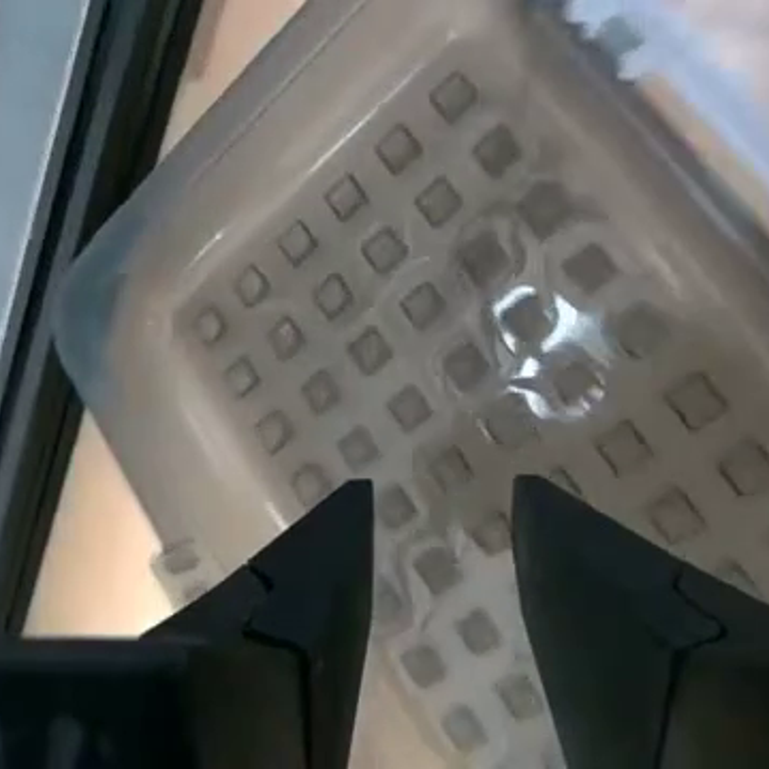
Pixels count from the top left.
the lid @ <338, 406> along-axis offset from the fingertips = 6 cm
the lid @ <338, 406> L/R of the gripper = left
